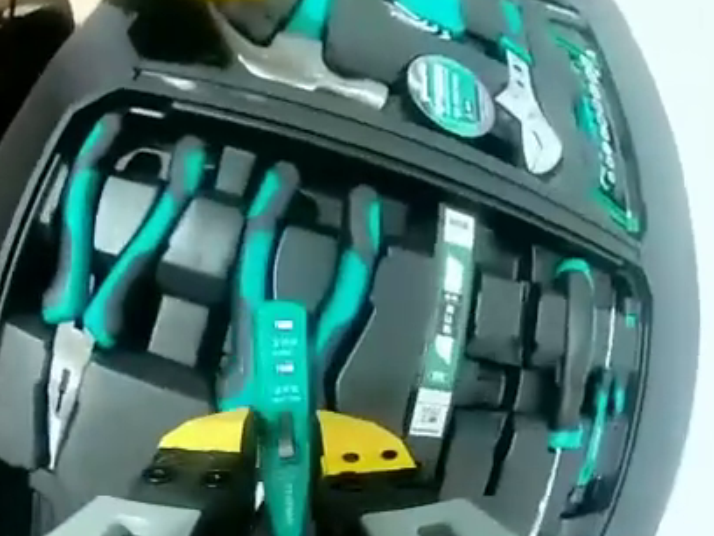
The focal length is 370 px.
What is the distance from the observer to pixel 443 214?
16.9 centimetres

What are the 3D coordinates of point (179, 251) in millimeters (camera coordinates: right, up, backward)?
(-67, 6, -129)

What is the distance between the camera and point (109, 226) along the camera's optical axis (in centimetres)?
12.6

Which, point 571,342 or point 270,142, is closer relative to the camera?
point 270,142

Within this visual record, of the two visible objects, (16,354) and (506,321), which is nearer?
(16,354)

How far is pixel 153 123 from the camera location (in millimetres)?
142

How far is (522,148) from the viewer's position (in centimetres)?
19.0

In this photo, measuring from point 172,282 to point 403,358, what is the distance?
96 mm

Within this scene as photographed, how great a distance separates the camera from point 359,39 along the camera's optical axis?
173 millimetres

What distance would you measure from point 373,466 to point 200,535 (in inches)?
1.74

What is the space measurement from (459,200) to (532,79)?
0.419 ft

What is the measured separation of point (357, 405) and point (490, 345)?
69 mm

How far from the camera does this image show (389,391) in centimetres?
14.4

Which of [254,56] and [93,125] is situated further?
[254,56]

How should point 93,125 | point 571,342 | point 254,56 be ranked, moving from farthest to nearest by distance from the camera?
point 571,342 > point 254,56 > point 93,125

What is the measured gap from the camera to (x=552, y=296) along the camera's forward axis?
17.9cm

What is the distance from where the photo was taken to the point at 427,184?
16.5 cm

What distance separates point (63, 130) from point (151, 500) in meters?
0.15

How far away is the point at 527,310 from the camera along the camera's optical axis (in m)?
0.18

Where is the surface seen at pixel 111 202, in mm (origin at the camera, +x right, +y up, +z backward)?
(-101, 27, -128)

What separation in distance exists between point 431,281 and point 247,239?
7.9cm

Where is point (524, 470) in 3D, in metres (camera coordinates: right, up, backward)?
(0.090, -0.103, -0.156)

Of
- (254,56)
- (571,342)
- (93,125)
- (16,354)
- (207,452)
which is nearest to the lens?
(207,452)
